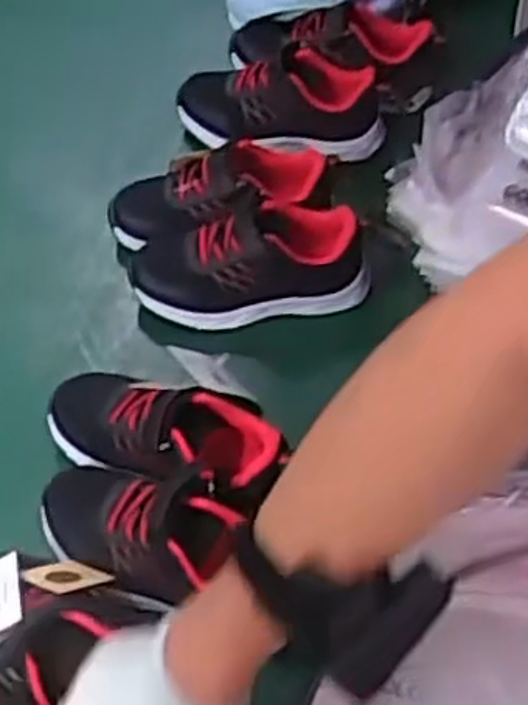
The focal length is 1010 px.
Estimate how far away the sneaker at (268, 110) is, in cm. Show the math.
Edges: (176, 94), (382, 115)
Physical size across the view ≈ 19.1 cm
Apparent size = √((382 − 176)² + (115 − 94)²) = 207 px
Distance from the camera = focal length × physical size / apparent size = 1010 × 19.1 / 207 = 93.2 cm
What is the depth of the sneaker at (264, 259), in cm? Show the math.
Edges: (131, 283), (363, 247)
Physical size across the view ≈ 18.9 cm
Apparent size = √((363 − 131)² + (283 − 247)²) = 235 px
Distance from the camera = focal length × physical size / apparent size = 1010 × 18.9 / 235 = 81.2 cm
